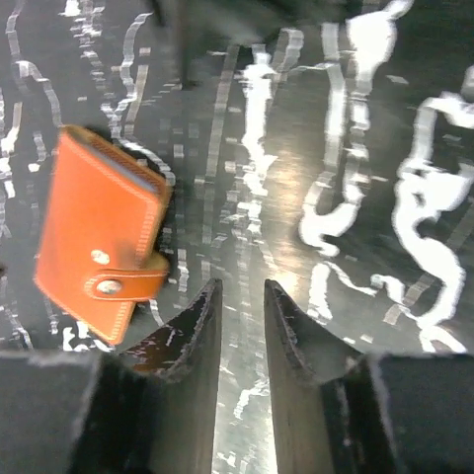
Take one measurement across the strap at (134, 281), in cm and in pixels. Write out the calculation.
True size ≈ 4.0 cm
Opposite edges: (91, 295), (167, 271)
Size in pixels = √((167 − 91)² + (295 − 271)²) = 80 px
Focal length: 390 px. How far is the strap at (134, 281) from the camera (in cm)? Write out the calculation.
Depth = focal length × true size ÷ size in pixels = 390 × 4.0 ÷ 80 = 19.5 cm
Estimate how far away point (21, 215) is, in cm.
26.3
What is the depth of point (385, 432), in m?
0.03
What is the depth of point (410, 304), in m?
0.16
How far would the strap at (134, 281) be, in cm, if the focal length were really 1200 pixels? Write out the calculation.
Depth = focal length × true size ÷ size in pixels = 1200 × 4.0 ÷ 80 = 60.0 cm
